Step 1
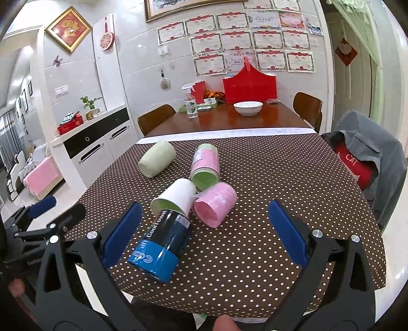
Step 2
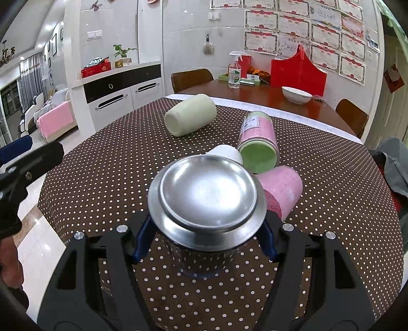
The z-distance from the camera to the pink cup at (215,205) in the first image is 24.7 centimeters.
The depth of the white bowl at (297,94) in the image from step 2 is 58.5 centimeters.
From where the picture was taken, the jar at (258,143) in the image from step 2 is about 21.0 centimeters away.
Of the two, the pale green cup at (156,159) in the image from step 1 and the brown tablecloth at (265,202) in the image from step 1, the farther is the pale green cup.
